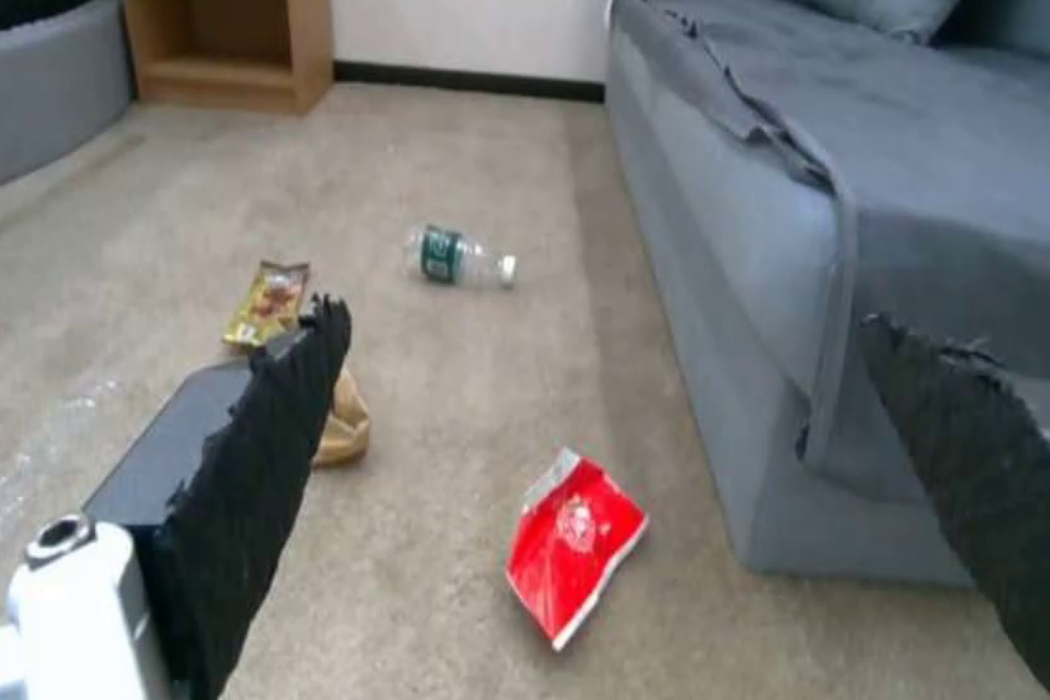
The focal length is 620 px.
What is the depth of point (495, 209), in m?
1.224
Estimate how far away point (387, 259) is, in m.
1.034
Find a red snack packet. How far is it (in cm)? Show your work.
Position in the image: (578, 529)
Edges: (524, 603), (609, 477)
Apparent size = √((609 − 524)² + (603 − 477)²) = 152 px
Real size ≈ 14.0 cm
Depth = focal length × real size ÷ apparent size = 620 × 14.0 ÷ 152 = 57.1 cm
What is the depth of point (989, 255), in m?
0.436
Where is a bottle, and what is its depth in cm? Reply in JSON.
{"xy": [444, 256], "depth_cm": 96.1}
